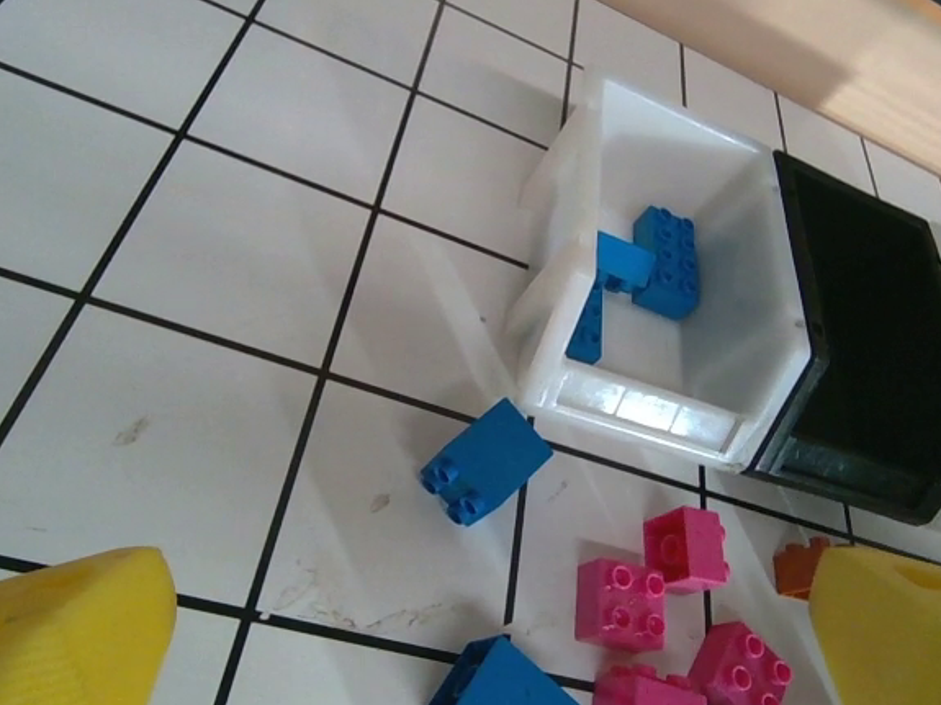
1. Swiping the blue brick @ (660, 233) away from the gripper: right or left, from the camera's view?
right
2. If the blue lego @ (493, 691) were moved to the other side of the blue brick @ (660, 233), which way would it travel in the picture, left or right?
right
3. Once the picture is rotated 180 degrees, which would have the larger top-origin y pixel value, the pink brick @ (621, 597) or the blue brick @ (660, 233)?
the blue brick
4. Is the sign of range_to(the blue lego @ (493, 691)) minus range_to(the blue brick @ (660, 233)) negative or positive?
negative
